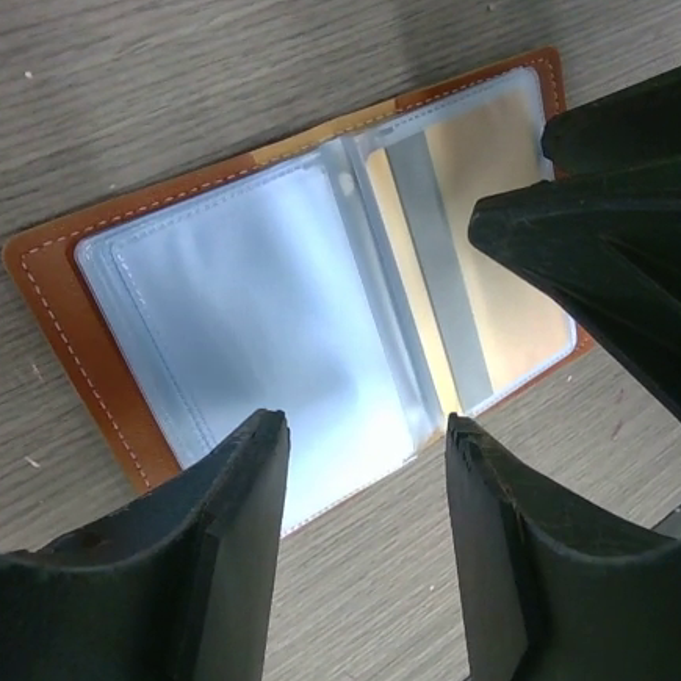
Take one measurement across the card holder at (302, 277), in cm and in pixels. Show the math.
Real size ~ 9.8 cm
Edges: (276, 144), (392, 468)
Apparent size = sqrt((392 - 276)**2 + (468 - 144)**2) = 344 px
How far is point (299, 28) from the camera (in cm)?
14.5
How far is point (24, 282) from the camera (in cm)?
13.1
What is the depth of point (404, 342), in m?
0.177
